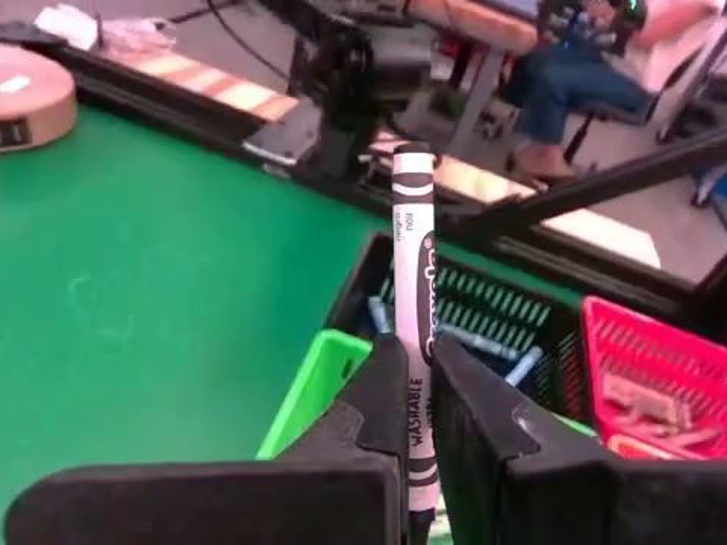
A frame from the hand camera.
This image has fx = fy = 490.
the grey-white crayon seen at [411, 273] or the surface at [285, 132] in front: the grey-white crayon seen at [411, 273]
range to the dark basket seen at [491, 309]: 33.4 cm
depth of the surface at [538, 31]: 148.9 cm
